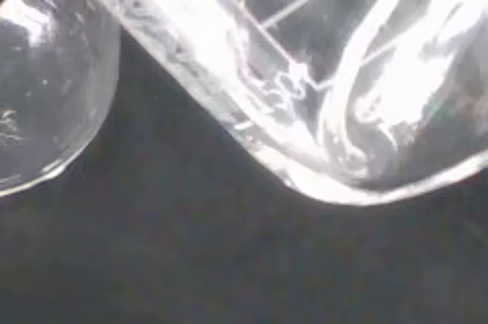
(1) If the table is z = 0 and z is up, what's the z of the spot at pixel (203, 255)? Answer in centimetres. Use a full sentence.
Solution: The spot at pixel (203, 255) is 0.0 centimeters above the table.
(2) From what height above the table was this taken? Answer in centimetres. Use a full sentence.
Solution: The camera is 23.7 centimeters above the table.
